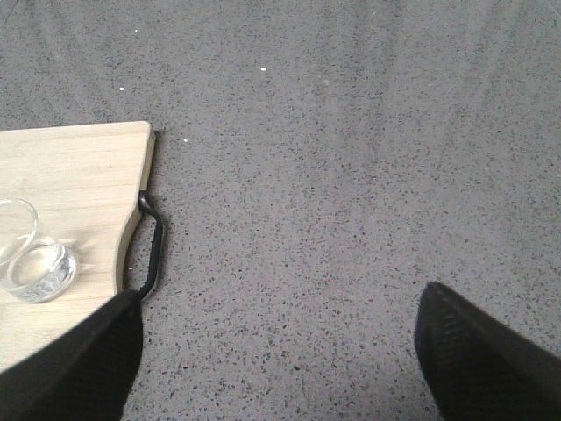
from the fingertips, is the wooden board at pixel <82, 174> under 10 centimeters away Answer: No.
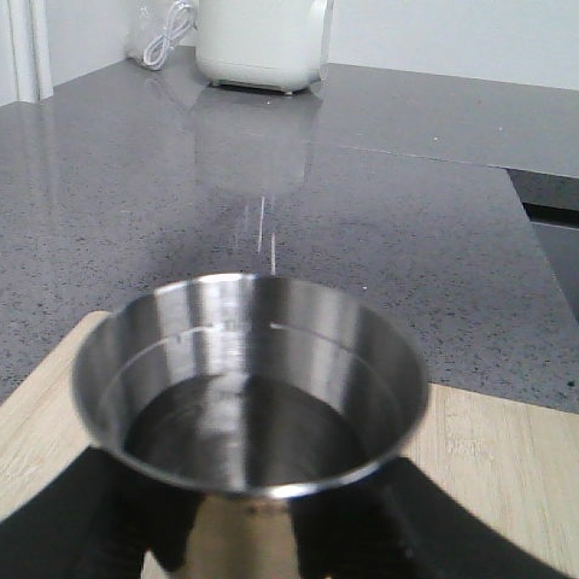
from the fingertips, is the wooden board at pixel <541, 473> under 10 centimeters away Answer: No.
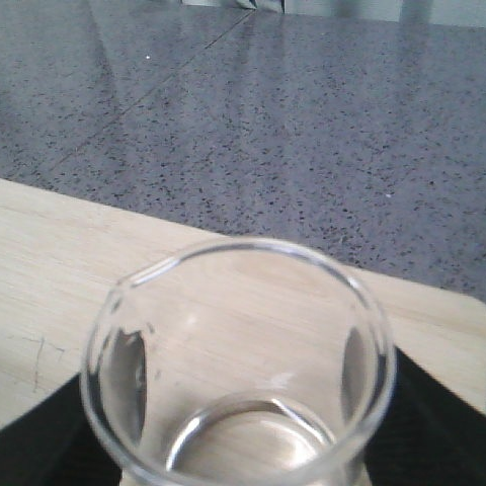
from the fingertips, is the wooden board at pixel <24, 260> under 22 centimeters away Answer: Yes.
